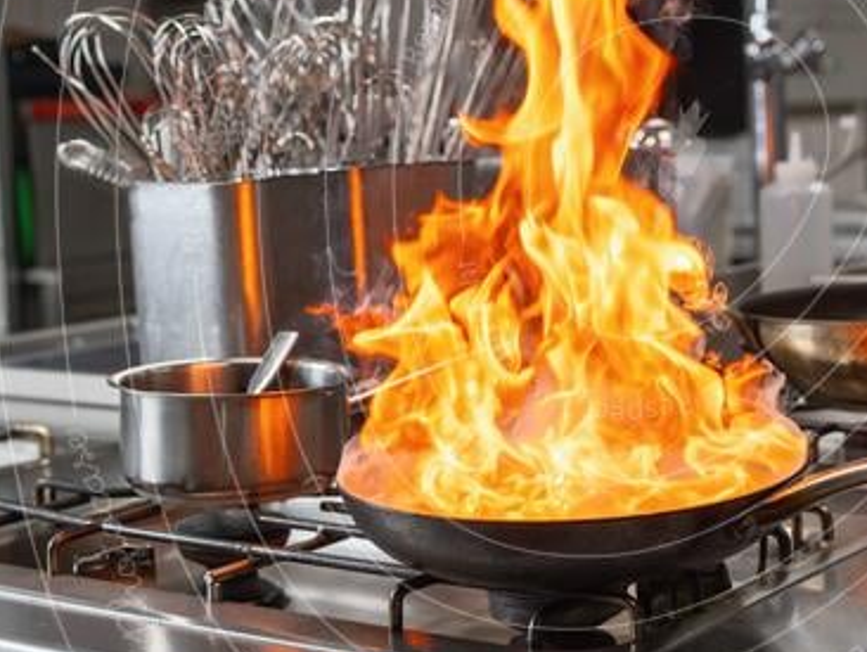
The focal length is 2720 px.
Operator: Please report the distance between the lens and the small saucepan.
1) 183 cm
2) 391 cm
Robot: 1) 183 cm
Operator: The stainless steel pot at (271, 254) from the small saucepan at (233, 427), distance?
1) 30 cm
2) 49 cm
3) 18 cm
4) 80 cm
Robot: 1) 30 cm
Operator: What would a ruler say the stainless steel pot at (271, 254) is, lengthwise?
1) 44 cm
2) 69 cm
3) 29 cm
Robot: 3) 29 cm
Operator: Estimate the camera's range to the stainless steel pot at (271, 254).
1) 2019 cm
2) 447 cm
3) 210 cm
4) 949 cm
Robot: 3) 210 cm
